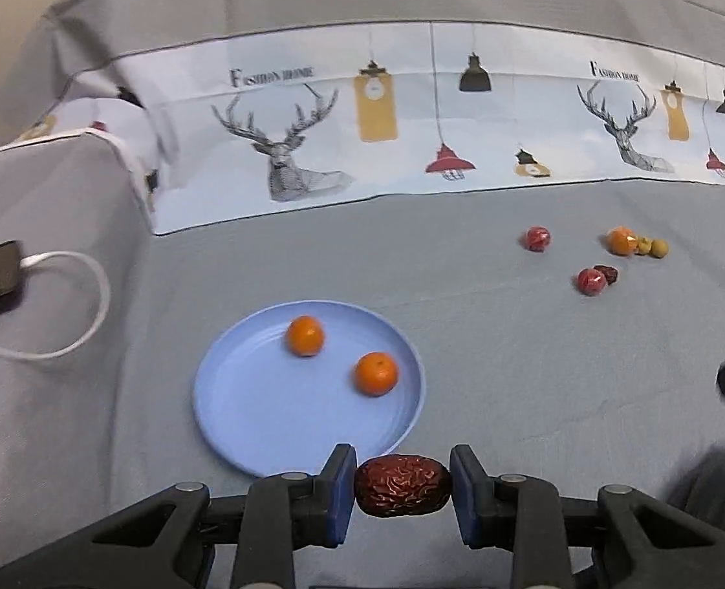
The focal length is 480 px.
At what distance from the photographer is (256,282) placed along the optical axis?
1.806ft

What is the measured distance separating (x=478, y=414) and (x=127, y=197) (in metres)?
0.470

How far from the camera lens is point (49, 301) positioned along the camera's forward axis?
12.97 inches

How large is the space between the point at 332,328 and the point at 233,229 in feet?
0.811

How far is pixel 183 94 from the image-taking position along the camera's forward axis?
25.33 inches

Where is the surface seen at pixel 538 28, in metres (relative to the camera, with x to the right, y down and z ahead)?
(0.290, -0.471, 0.703)

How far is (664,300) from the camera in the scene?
50.9 centimetres

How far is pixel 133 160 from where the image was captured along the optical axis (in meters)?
0.560

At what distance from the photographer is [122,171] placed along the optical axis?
1.742 feet

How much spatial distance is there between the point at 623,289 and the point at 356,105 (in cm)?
47.7

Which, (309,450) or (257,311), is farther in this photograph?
(257,311)

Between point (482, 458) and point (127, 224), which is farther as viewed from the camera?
point (127, 224)

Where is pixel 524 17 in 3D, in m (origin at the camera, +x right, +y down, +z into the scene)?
(0.263, -0.484, 0.692)

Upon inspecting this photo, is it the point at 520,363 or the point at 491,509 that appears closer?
the point at 491,509

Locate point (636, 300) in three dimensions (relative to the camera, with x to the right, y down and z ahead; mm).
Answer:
(327, 2, 513)

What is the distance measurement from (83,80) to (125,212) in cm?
30.4

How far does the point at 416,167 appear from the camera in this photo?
72.9 centimetres

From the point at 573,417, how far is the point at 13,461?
17.72 inches

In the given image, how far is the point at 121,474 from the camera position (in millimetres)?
359

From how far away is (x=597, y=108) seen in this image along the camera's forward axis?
2.519ft

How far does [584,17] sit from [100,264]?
0.851m

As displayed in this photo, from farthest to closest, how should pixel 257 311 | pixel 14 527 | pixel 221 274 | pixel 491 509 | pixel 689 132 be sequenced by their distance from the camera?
pixel 689 132, pixel 221 274, pixel 257 311, pixel 14 527, pixel 491 509

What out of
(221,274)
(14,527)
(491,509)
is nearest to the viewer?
(491,509)
